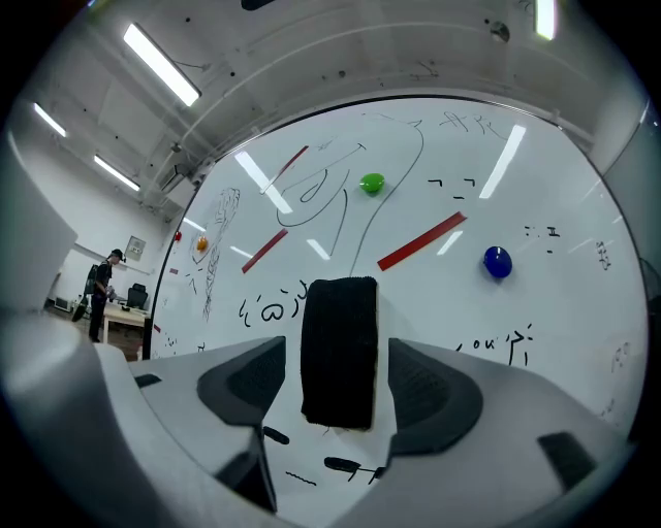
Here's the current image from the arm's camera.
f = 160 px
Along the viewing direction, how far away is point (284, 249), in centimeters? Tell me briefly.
The distance between the lens and point (284, 249) is 18.0 cm.

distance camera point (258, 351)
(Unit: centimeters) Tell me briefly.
The depth of point (258, 351) is 7.9 cm.

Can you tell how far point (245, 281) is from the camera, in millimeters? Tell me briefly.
Looking through the camera, point (245, 281) is about 183 mm away.

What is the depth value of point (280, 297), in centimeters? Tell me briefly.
The depth of point (280, 297) is 15.9 cm.

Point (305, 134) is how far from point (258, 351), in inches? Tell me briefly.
As the crow flies, point (258, 351) to point (305, 134) is 15.3 in.

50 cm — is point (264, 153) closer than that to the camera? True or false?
True

